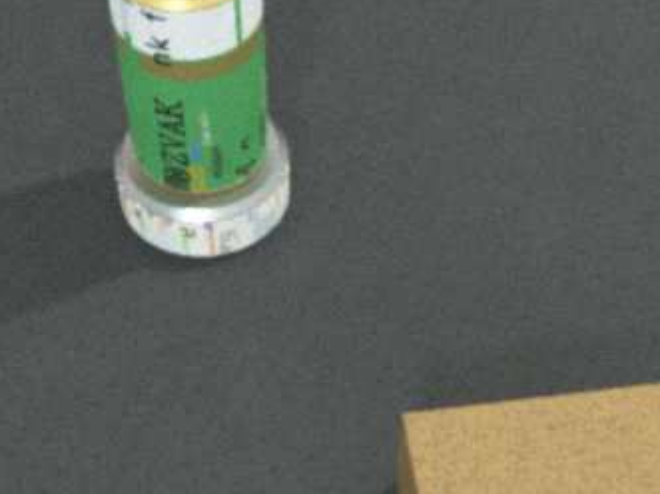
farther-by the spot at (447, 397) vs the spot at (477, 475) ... 9.2 cm
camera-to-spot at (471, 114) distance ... 79.4 cm
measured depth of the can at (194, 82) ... 65.0 cm
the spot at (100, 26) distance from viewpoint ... 83.5 cm
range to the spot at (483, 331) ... 70.3 cm
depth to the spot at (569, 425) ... 60.2 cm
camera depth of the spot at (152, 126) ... 67.9 cm
